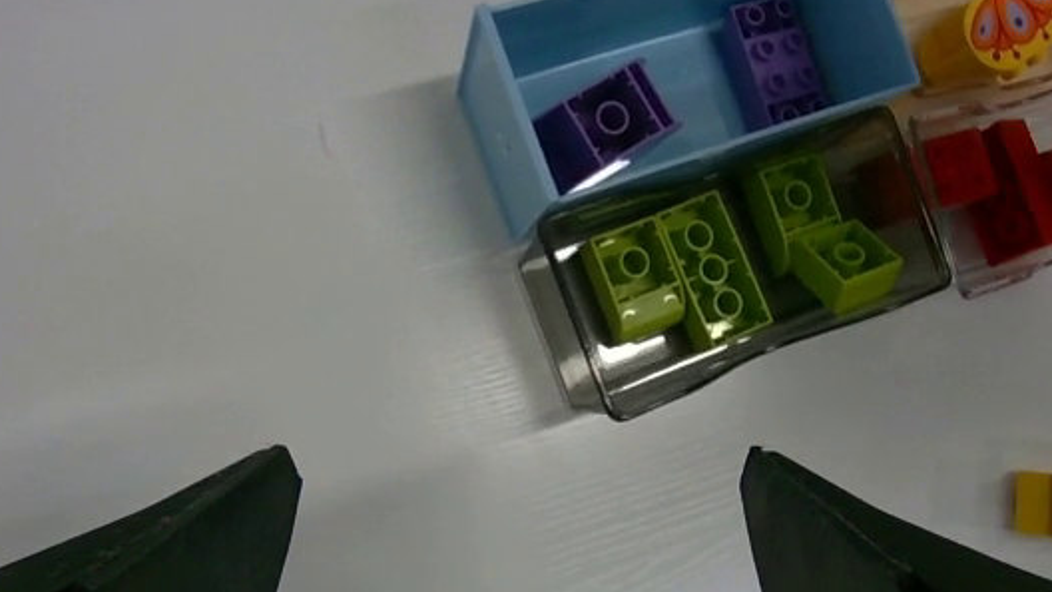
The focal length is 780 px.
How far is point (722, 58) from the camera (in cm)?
36.7
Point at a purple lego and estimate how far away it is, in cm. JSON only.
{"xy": [608, 122], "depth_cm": 32.0}
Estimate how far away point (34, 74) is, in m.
0.305
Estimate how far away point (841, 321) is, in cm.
32.5
